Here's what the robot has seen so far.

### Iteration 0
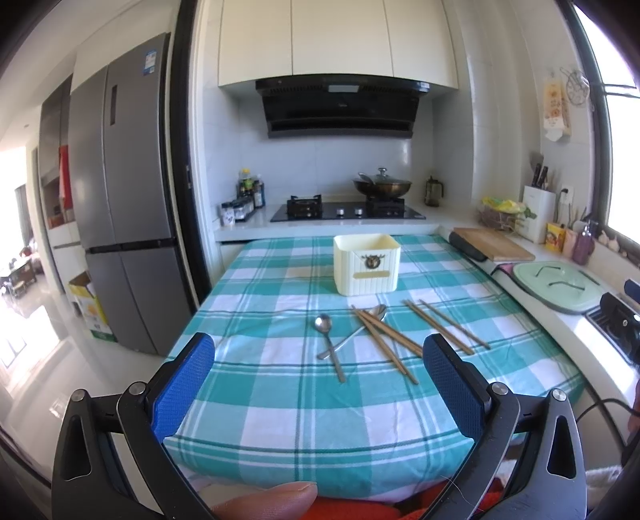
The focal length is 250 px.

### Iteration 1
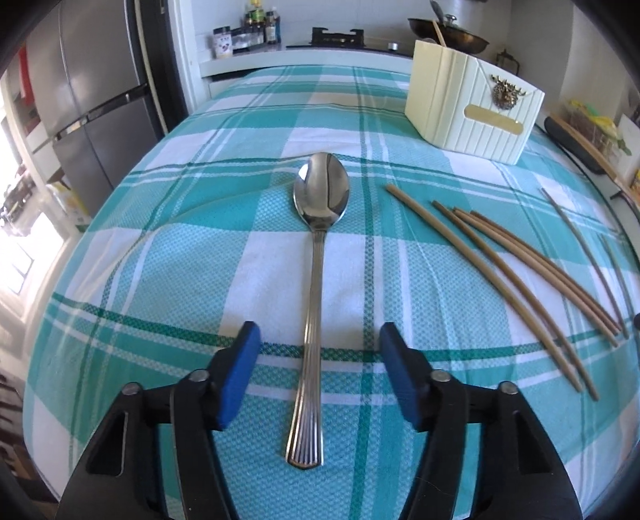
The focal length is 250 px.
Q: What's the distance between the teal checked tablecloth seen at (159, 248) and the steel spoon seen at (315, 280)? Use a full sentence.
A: Measured point to point, the teal checked tablecloth seen at (159, 248) and the steel spoon seen at (315, 280) are 4.6 inches apart.
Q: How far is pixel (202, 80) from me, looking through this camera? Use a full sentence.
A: In this image, the depth of pixel (202, 80) is roughly 21.1 inches.
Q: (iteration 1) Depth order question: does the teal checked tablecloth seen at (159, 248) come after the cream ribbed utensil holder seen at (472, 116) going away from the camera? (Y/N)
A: N
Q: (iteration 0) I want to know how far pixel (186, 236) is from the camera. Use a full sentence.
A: Pixel (186, 236) lies at roughly 38.9 inches from the camera.
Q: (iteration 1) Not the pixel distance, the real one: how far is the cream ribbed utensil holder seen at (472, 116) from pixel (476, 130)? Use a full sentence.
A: The distance from the cream ribbed utensil holder seen at (472, 116) to pixel (476, 130) is 0.8 inches.
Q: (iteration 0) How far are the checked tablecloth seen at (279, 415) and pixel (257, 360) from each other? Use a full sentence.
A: distance from the checked tablecloth seen at (279, 415) to pixel (257, 360) is roughly 5.4 inches
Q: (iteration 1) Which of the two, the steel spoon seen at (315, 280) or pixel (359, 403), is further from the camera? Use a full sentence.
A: Of the steel spoon seen at (315, 280) and pixel (359, 403), the one farther from the camera is the steel spoon seen at (315, 280).
